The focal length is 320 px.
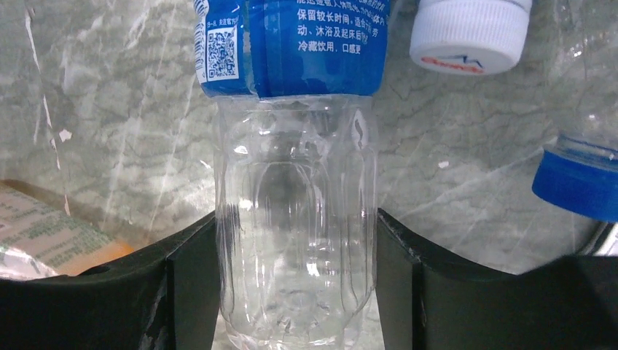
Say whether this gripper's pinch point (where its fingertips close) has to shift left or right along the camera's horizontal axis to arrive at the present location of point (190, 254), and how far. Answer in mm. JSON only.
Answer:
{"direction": "left", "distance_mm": 32}

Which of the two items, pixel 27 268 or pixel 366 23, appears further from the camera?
pixel 27 268

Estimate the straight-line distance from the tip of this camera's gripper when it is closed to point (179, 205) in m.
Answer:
0.073

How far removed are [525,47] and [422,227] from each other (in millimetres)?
87

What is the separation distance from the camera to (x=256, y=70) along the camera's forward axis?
0.088m

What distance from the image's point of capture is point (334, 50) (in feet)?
0.294

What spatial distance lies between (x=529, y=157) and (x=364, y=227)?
7.6 centimetres

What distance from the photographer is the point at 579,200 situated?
0.105m

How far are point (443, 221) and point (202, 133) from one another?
125 millimetres

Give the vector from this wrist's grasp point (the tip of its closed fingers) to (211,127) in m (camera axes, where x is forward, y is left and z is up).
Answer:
(0.008, 0.046, 0.042)

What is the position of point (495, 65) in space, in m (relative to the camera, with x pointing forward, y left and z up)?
(0.093, -0.054, 0.032)

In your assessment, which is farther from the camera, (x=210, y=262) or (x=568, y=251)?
(x=568, y=251)

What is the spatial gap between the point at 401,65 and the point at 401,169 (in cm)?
4.6

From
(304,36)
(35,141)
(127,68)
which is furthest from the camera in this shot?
(35,141)

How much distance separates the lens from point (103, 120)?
0.168 metres

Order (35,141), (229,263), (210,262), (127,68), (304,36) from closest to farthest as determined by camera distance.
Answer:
(304,36) → (210,262) → (229,263) → (127,68) → (35,141)

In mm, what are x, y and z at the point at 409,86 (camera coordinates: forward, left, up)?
(135, -41, 37)

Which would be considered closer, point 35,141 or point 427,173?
point 427,173

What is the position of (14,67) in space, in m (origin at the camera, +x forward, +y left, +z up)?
(0.170, 0.163, 0.057)

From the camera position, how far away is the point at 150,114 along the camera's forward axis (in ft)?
0.532

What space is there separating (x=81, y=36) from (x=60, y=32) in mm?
12

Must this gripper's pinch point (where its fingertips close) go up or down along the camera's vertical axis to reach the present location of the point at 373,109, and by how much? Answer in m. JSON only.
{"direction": "up", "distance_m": 0.047}

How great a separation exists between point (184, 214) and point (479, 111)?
0.512ft

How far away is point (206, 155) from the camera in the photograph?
6.39 inches

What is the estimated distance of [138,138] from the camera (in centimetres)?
16.7

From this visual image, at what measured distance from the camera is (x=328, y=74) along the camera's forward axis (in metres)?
0.091

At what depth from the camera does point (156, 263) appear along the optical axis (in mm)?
79
